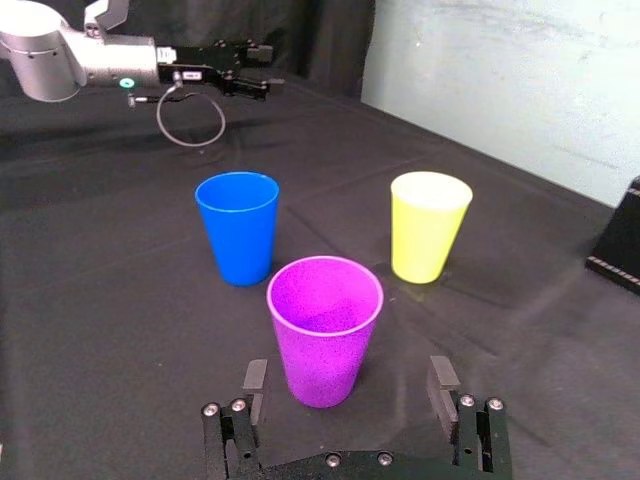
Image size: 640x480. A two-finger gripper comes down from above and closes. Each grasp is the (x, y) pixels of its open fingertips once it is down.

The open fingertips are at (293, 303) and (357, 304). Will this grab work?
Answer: No

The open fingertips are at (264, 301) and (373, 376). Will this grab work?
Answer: Yes

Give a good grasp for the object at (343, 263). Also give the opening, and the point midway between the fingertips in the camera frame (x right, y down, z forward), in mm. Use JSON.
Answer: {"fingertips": [[251, 323], [394, 332]], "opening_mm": 84, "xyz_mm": [0, 47, 230]}

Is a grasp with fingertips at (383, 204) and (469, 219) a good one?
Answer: Yes

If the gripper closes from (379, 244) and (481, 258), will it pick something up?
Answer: No

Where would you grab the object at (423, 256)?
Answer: [[375, 209], [475, 229]]

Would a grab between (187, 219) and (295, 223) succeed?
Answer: Yes

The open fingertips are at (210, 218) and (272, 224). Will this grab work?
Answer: No

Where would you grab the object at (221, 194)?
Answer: [[187, 226], [291, 217]]

